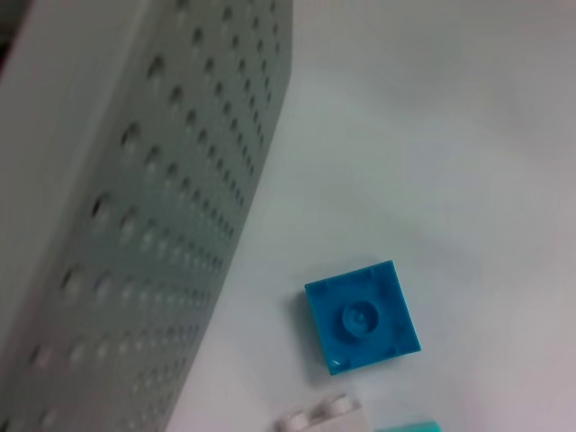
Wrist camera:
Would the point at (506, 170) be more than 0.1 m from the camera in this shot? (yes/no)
yes
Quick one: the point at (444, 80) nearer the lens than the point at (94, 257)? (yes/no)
no
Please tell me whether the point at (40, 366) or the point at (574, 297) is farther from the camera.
the point at (574, 297)
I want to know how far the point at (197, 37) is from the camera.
about 0.086 m
